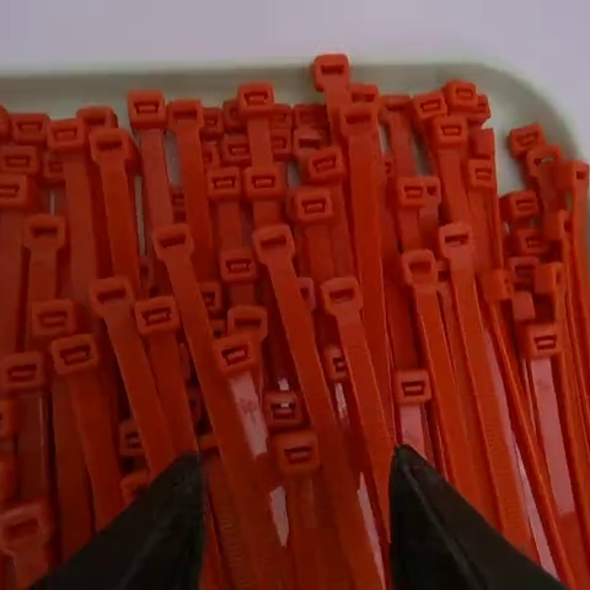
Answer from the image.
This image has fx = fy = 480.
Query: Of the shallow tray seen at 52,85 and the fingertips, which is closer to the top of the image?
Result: the shallow tray seen at 52,85
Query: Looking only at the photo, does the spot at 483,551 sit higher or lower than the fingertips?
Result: lower
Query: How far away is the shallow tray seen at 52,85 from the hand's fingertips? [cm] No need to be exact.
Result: roughly 11 centimetres
